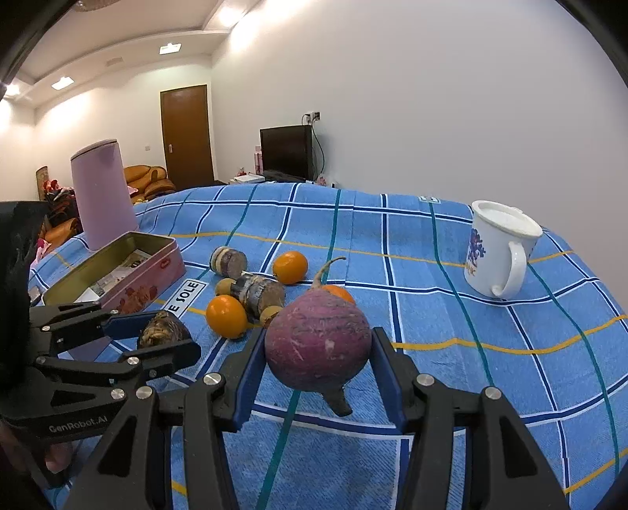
[request] So which is further, the point at <444, 257> or the point at <210, 99>?
A: the point at <444, 257>
B: the point at <210, 99>
[reply] B
[request] Could you estimate how far the point at <468, 218> is from the camera?
A: 32.4 cm
B: 19.9 cm
[reply] A
[request] Give the depth of the point at <179, 323> relative to the camera.
A: 6.6 cm
B: 14.3 cm
C: 3.0 cm
D: 1.4 cm
[reply] B
[request] Work out how far the point at <331, 129> is from the camera's viewpoint.
A: 291.6 cm
B: 154.7 cm
[reply] B
[request] What distance is there between the point at <210, 99> and the point at <468, 218>?
A: 150.2 cm
B: 264.3 cm
C: 465.3 cm
D: 85.3 cm
[reply] C
[request] Could you check if the point at <463, 268> is closer to the camera than 21 cm?
A: Yes
B: No
[reply] B
